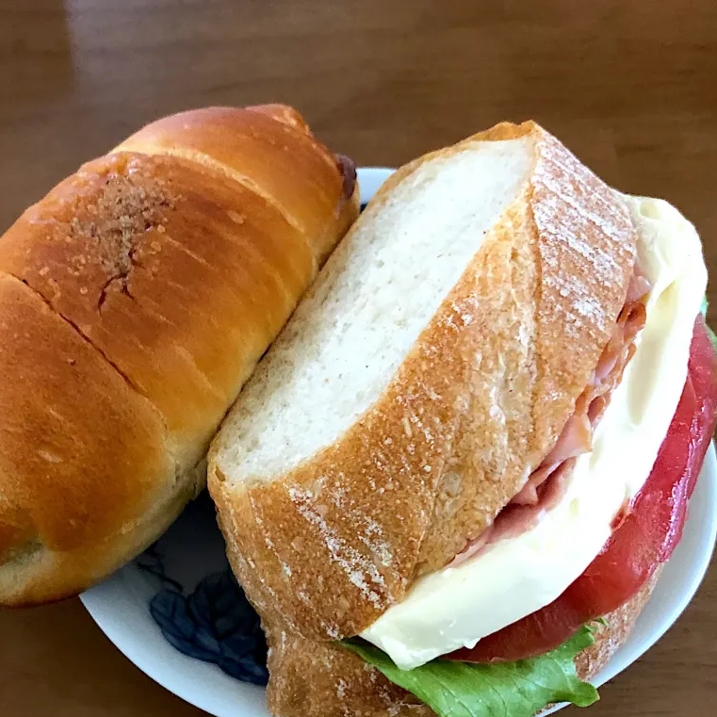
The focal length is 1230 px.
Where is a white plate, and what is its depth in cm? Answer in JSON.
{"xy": [247, 699], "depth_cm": 27.1}
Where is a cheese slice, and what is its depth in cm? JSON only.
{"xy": [592, 480], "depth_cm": 24.4}
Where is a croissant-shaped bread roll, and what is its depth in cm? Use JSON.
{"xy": [114, 347], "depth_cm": 25.6}
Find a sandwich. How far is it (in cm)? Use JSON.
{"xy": [472, 448], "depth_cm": 23.4}
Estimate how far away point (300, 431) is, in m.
0.26
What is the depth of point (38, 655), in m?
0.29
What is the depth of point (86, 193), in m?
0.27
